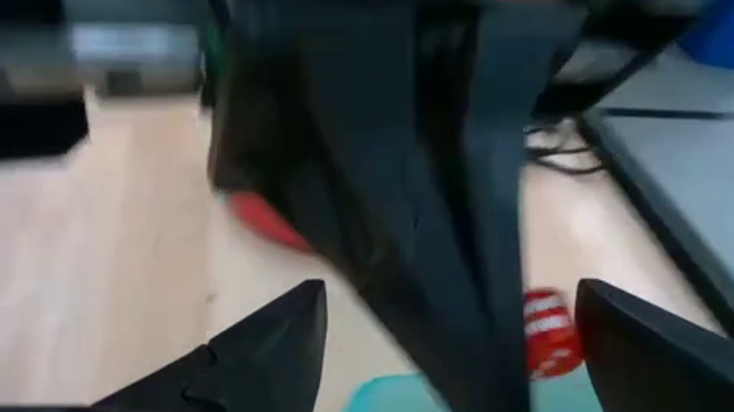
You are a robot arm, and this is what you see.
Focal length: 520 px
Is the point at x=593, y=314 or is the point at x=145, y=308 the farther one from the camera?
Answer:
Probably the point at x=145, y=308.
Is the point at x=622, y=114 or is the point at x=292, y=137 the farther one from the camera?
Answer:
Probably the point at x=622, y=114.
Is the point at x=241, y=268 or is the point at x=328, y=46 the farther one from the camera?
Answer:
Probably the point at x=241, y=268.
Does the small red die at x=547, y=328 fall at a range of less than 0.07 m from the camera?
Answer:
no
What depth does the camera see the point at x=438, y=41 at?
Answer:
The point at x=438, y=41 sits about 0.102 m away.
